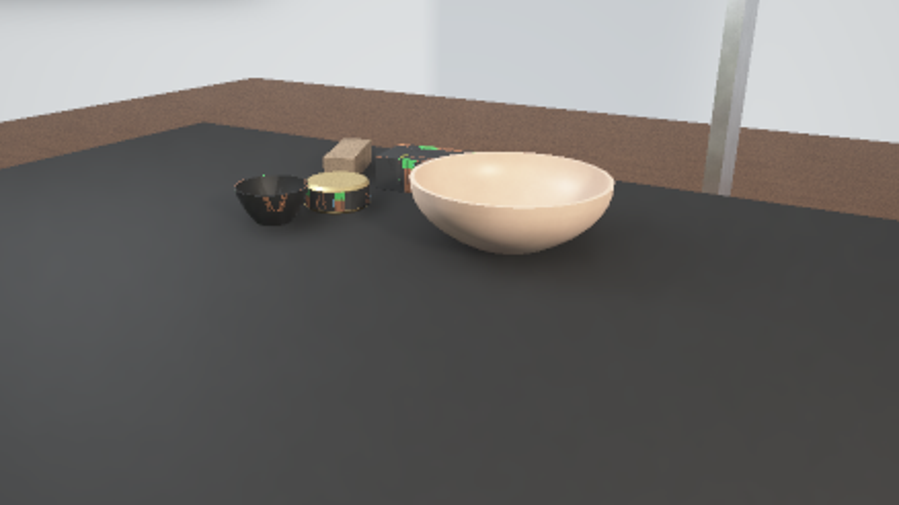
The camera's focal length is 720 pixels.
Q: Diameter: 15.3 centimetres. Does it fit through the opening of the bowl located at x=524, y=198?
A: Yes.
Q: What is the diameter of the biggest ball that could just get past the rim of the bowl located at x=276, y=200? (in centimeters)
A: 8.7
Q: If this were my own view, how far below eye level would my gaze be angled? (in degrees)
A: 22
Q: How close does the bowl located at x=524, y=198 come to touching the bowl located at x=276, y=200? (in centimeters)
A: 13.5
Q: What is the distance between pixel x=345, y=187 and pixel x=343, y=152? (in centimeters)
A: 17.3
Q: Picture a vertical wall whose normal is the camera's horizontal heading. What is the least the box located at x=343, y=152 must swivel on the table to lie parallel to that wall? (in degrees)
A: 84
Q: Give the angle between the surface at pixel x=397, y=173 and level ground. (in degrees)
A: 90
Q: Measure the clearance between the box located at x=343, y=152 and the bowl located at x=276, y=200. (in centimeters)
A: 13.1
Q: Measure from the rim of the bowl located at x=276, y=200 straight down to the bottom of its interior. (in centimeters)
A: 4.3
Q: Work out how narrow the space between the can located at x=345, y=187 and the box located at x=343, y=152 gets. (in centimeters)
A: 6.2
